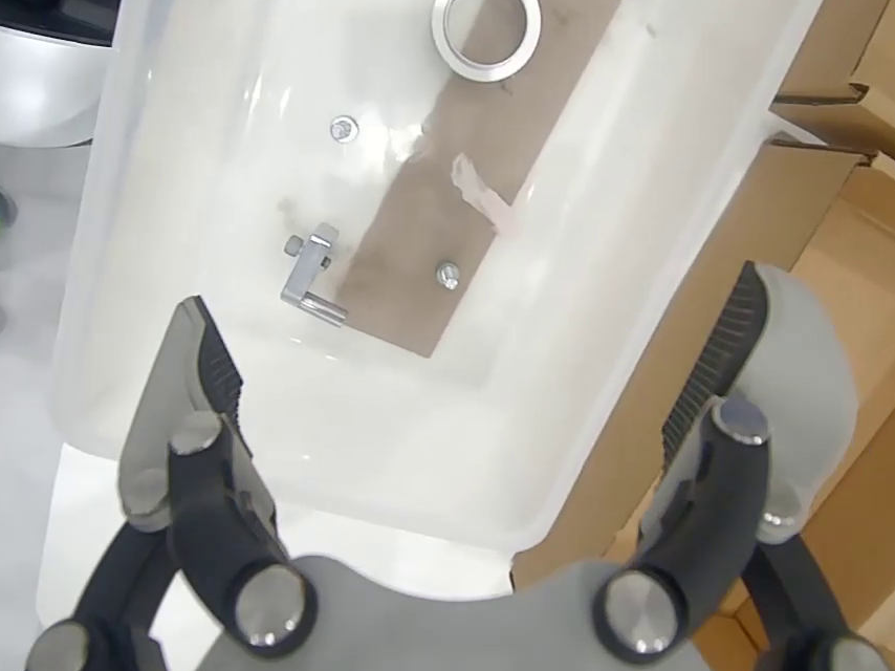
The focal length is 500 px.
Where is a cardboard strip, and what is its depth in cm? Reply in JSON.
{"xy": [573, 17], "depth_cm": 23.9}
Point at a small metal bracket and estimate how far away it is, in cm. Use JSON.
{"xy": [311, 275], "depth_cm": 23.5}
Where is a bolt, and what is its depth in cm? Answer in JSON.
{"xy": [449, 275], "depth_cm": 27.1}
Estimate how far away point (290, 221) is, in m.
0.252
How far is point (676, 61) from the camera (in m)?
0.252
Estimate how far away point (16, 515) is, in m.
1.041
